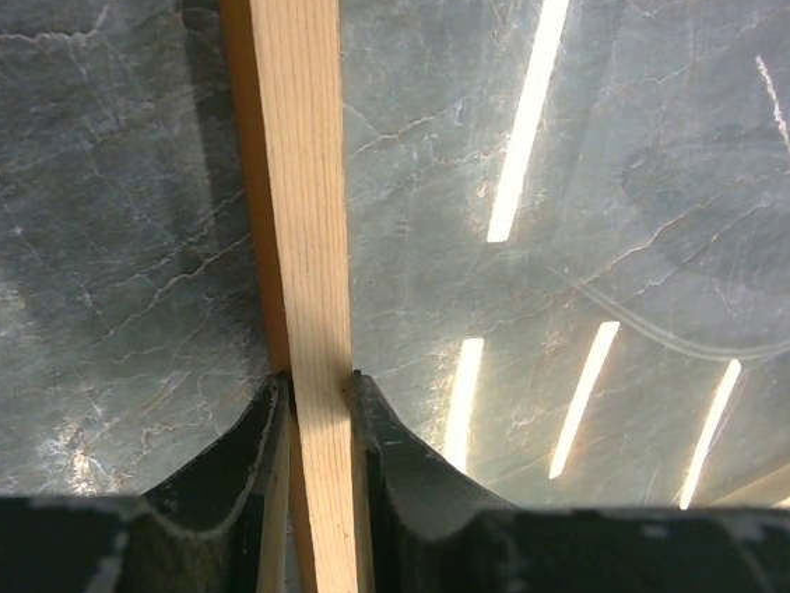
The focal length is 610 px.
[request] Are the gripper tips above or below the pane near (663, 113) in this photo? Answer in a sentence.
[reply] The gripper tips appear below the pane near (663, 113) in the photo.
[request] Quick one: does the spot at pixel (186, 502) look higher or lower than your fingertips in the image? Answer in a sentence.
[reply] The spot at pixel (186, 502) is lower in the image.
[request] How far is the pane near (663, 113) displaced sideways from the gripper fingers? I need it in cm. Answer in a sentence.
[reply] The left/right displacement of the pane near (663, 113) relative to the tool tip is 10 cm to the right.
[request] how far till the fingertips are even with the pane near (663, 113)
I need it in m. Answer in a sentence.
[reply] The fingertips would come level with the pane near (663, 113) after a forward move of 0.07 m.
